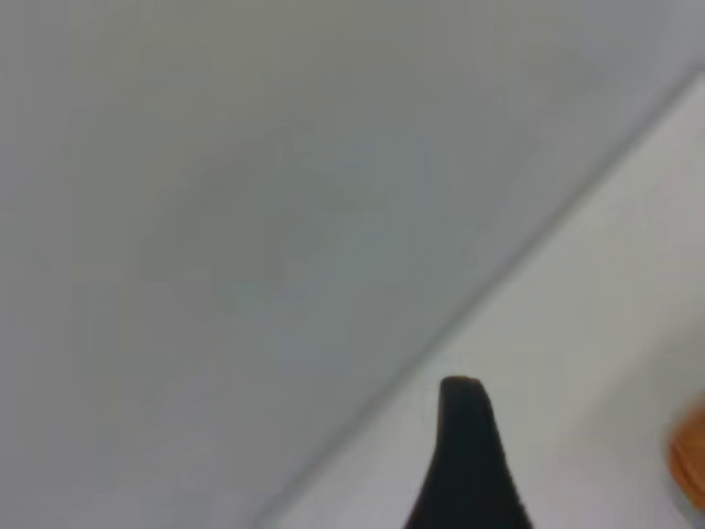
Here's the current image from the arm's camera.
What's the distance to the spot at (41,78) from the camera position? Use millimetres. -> Approximately 361mm
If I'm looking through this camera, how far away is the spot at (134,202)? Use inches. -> Approximately 17in
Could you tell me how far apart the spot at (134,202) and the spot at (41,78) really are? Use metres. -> Approximately 0.10m
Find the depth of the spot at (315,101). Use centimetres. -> Approximately 47cm
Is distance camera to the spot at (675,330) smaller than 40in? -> Yes
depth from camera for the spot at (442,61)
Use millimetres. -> Approximately 523mm
